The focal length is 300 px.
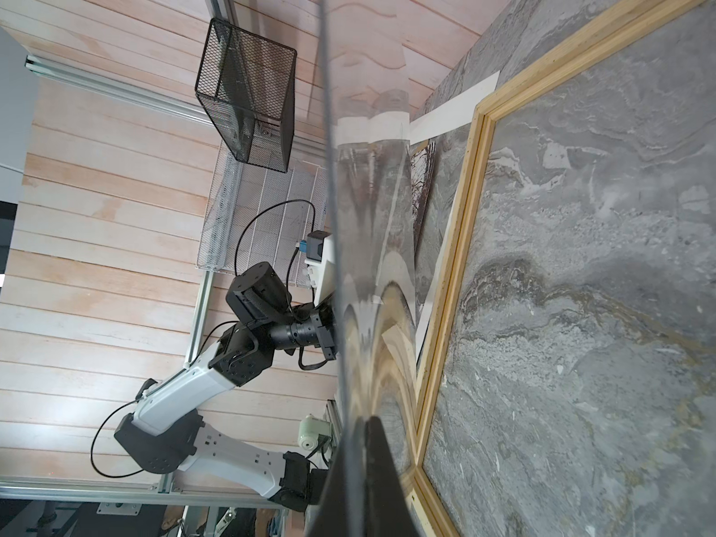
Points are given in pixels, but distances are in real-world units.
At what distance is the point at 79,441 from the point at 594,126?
50.17 inches

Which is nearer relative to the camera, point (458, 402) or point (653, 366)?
point (653, 366)

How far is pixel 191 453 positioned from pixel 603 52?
0.738 metres

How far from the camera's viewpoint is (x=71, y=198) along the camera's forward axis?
2.699 ft

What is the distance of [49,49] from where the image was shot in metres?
0.717

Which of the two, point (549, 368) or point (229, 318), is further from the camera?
point (229, 318)

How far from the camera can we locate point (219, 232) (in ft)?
2.581

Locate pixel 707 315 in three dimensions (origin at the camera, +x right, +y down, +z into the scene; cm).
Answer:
(17.0, 2.1, 14.4)

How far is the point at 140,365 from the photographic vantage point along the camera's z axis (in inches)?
34.57

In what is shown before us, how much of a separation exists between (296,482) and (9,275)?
90.8cm

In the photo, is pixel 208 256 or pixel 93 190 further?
pixel 93 190

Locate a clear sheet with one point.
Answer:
(370,185)

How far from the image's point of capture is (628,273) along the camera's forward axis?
7.13 inches

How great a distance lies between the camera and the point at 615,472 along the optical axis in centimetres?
17.0

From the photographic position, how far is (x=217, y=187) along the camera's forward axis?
77.2cm

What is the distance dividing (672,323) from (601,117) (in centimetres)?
14.4

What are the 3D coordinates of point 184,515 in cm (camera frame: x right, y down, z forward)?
(-55.8, 74.5, 98.3)

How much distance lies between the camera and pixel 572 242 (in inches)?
8.72
